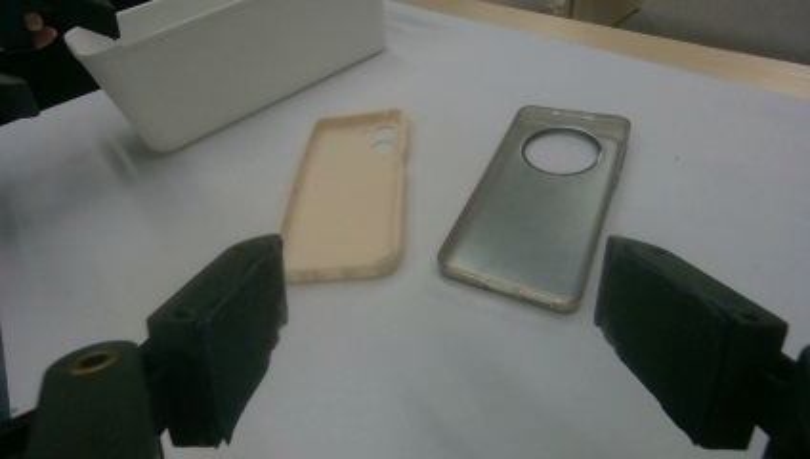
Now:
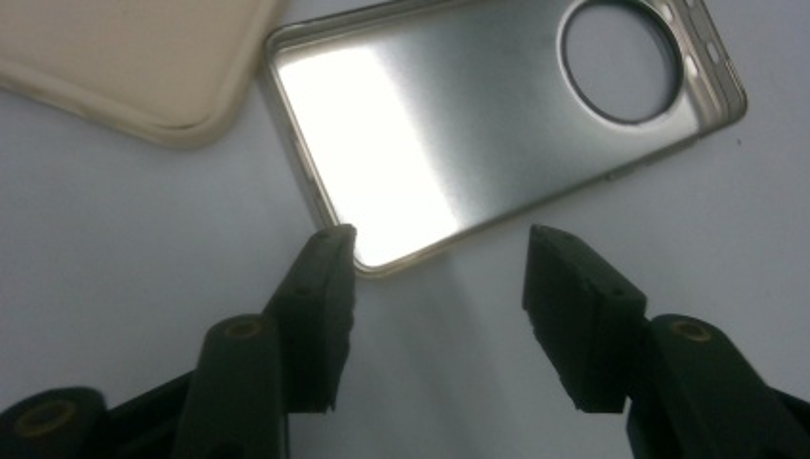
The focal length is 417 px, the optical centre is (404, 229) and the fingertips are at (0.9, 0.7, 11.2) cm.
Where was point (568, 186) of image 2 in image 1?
[597, 215]
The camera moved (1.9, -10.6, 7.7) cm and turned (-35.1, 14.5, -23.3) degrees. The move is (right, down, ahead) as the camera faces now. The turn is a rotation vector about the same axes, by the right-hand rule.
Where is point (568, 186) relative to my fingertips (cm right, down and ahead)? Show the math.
Match in image 1: (597, 215)
Lens distortion: small
Corrected for the turn = (597, 215) rotated by (35.1, -14.5, 23.3) degrees = (546, 10)
Disparity in y = 10 − 186 = -176 px
Pixels from centre = 10 − 229 = -219 px
Depth = (focal length × move down − pixels from centre × move ahead) / disparity = (417 × (-10.6) − (-219) × 7.7) / (-176) = (-4420.2 − (-1686.3)) / (-176) = -2733.9 / (-176) = 15.5 cm
Right of the camera = (x − centre x) × depth / focal length = (568 − 404) × 15.5 / 417 = 6.1 cm
Down from the camera = (y − centre y) × depth / focal length = (186 − 229) × 15.5 / 417 = -1.6 cm
From the fingertips = (right, down, depth) − fingertips = (6.1, -1.6, 15.5) − (0.9, 0.7, 11.2) = (5.2, -2.3, 4.3) cm
Between the fingers? no
